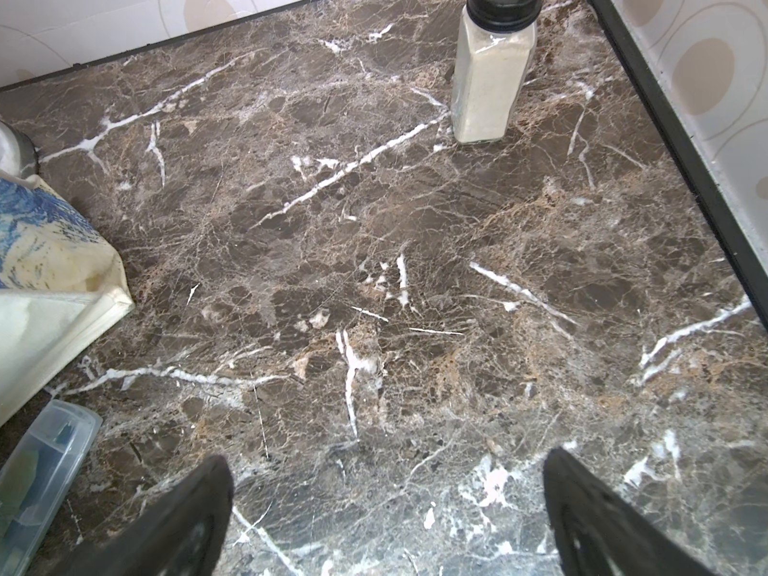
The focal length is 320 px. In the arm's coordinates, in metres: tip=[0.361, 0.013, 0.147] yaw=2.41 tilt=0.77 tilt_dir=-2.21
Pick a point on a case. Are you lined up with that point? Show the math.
Case: pixel (26, 488)
Spot straight below the gripper: (405, 427)
Offset right in the image ≈ -0.256 m
Offset up in the image ≈ -0.038 m
Image right, in the arm's axes = (cos(yaw), sin(yaw)) = (cos(2.41), sin(2.41)) = (-0.744, 0.668)
Image up, in the arm's axes = (-sin(yaw), cos(yaw)) = (-0.668, -0.744)
Move = offset right × image right + offset up × image up = -0.256 × (-0.744, 0.668) + (-0.038) × (-0.668, -0.744) = (0.216, -0.143) m
Target = tip + move = (0.361, 0.013) + (0.216, -0.143) = (0.577, -0.130) m
Length of the move = √(0.216² + (-0.143)²) = 0.259 m
Lined up (within 0.02 m)? 0.259 ≥ 0.02, so no
